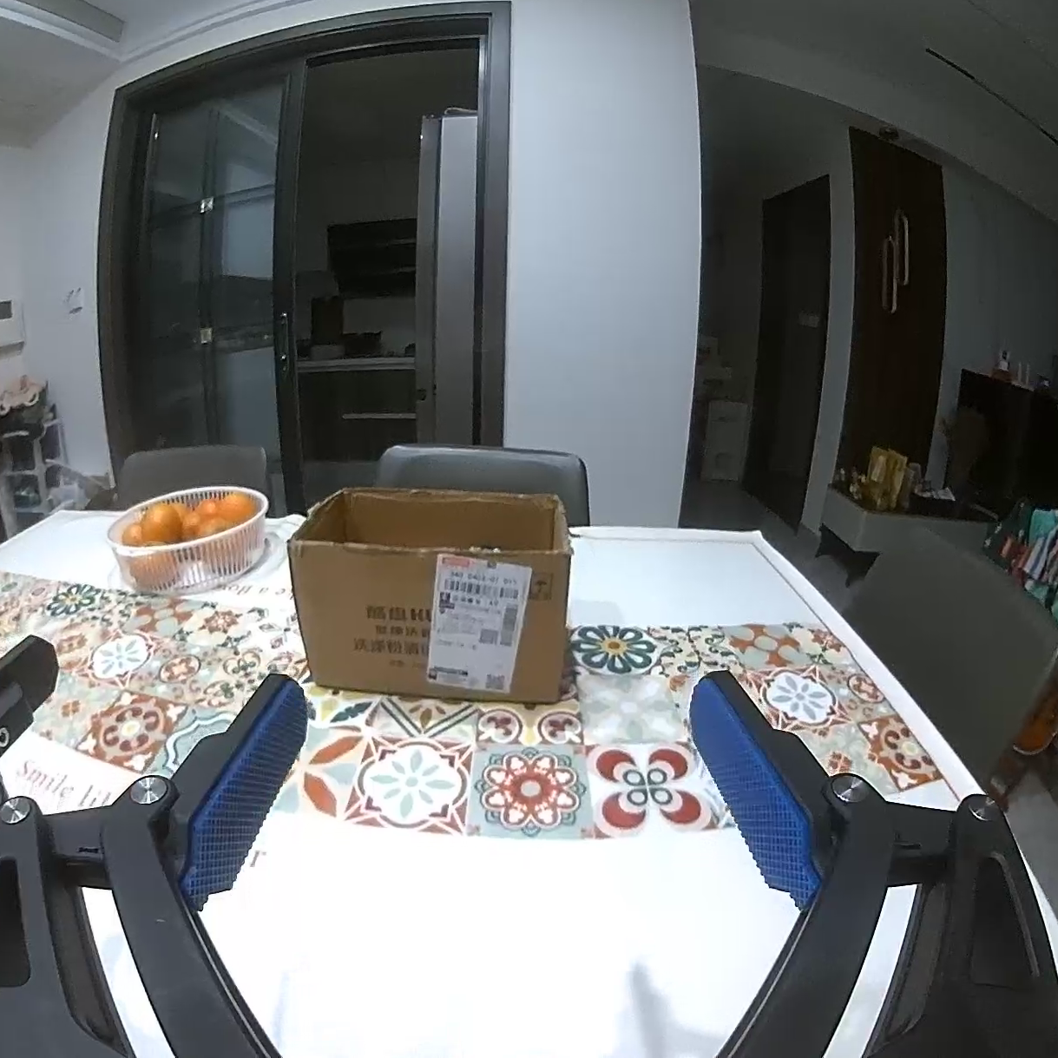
Q: Does the cardboard box at 413,586 measure less than 17 inches from side to side? Write 1 for yes and 0 for no.
A: 1
Q: Camera-to-cardboard box at 413,586 range?
A: ~16.5 inches
